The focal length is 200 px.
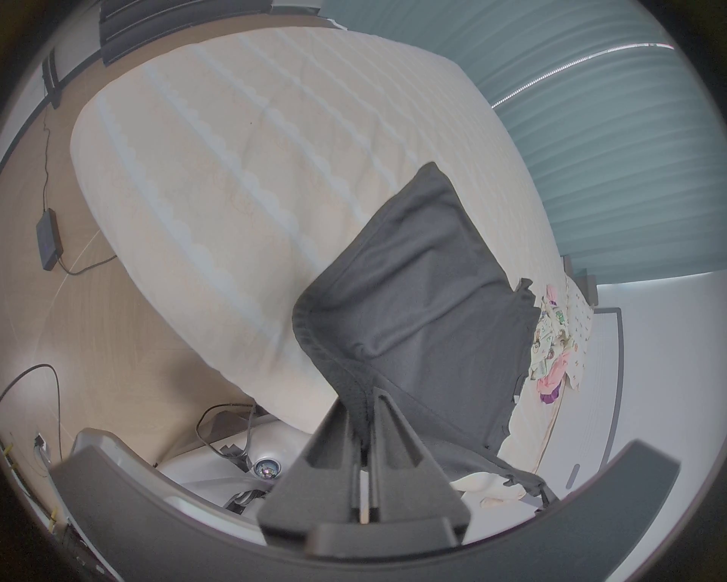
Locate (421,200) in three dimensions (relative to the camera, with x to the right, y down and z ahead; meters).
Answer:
(0.081, -0.126, 0.252)

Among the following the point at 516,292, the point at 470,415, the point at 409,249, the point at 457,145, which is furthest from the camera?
the point at 516,292

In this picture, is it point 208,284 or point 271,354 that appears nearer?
point 208,284

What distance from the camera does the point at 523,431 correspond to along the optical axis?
0.489 metres

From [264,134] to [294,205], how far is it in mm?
93

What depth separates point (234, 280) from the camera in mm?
146

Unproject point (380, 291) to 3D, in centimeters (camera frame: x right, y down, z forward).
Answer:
(1.9, 0.0, 20.8)

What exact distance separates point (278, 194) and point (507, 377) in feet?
1.815

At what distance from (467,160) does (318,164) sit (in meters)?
0.378

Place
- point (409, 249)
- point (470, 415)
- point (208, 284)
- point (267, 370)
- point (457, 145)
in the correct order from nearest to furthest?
point (208, 284)
point (267, 370)
point (409, 249)
point (470, 415)
point (457, 145)

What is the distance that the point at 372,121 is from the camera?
0.777 feet

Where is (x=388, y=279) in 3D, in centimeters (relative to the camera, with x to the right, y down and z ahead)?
(2.8, -1.2, 21.5)

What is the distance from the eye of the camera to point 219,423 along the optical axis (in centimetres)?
35.5

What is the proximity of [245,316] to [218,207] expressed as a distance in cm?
9.9

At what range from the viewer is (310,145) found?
187 millimetres

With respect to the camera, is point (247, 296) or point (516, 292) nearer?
point (247, 296)

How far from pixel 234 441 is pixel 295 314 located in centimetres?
34.3

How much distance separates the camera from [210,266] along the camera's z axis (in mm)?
136

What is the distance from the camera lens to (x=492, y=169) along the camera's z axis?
450 millimetres

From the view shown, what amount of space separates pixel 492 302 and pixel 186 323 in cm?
45.3

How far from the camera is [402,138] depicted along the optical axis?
264 millimetres

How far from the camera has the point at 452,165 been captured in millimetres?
330

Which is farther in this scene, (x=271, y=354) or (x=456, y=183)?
(x=456, y=183)
